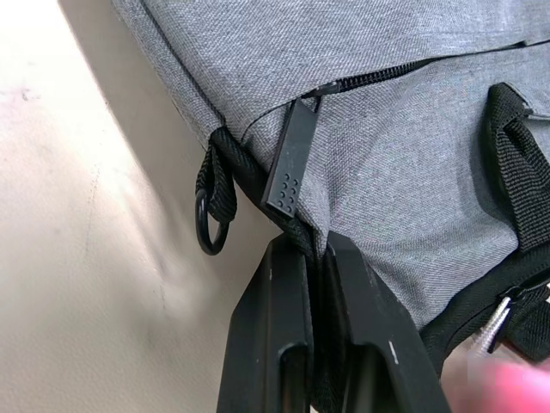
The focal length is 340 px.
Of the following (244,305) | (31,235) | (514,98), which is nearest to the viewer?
(244,305)

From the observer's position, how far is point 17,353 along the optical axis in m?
0.088

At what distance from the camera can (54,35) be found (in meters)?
0.122

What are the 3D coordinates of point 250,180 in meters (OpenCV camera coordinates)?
(-0.006, -0.006, 0.080)

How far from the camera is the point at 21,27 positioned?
11.9cm

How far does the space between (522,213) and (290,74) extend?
0.105 meters

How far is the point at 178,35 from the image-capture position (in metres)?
0.082

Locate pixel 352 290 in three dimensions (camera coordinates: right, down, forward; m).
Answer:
(0.015, 0.017, 0.067)

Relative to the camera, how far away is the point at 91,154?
0.362ft

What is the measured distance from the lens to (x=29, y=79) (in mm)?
112

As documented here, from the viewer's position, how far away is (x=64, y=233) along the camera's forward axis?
0.100 metres

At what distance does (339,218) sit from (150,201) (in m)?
0.062

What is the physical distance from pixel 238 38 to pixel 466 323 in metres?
0.114

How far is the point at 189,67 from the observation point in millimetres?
83

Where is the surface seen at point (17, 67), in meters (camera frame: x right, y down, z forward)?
(-0.087, -0.047, 0.112)

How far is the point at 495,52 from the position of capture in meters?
0.143

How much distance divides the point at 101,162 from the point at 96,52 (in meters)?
0.047

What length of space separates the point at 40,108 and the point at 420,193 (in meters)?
0.130

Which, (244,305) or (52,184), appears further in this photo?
(52,184)

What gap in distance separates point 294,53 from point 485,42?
10.2cm

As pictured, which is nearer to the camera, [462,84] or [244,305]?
[244,305]

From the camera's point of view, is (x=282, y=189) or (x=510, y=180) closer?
(x=282, y=189)

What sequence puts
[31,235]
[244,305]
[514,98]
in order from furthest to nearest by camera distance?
[514,98] → [31,235] → [244,305]
